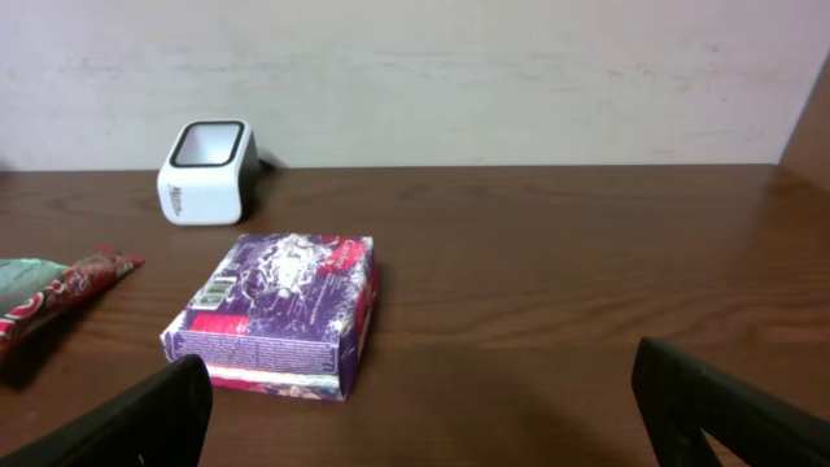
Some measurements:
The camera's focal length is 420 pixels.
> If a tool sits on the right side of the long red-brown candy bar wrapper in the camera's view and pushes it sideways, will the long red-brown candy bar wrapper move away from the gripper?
yes
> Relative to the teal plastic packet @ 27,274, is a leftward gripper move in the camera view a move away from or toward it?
toward
